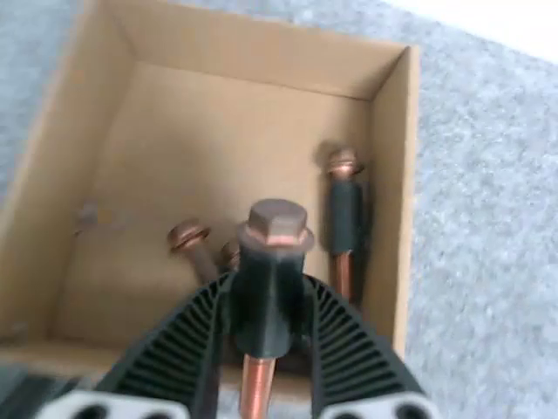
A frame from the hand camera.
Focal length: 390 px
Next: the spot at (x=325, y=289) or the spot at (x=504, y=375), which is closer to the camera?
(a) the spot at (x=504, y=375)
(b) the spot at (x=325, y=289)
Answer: b
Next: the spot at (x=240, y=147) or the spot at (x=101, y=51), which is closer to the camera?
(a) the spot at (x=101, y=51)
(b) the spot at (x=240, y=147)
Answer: a
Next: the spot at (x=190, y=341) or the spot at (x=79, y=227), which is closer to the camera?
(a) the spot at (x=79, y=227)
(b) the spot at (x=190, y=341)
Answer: b
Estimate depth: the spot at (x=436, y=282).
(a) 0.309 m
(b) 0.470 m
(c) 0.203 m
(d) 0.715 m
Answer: c
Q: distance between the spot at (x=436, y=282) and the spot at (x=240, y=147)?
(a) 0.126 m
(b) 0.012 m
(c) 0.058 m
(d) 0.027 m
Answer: a
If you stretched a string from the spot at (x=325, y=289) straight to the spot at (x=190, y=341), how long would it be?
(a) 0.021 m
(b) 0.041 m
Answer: b
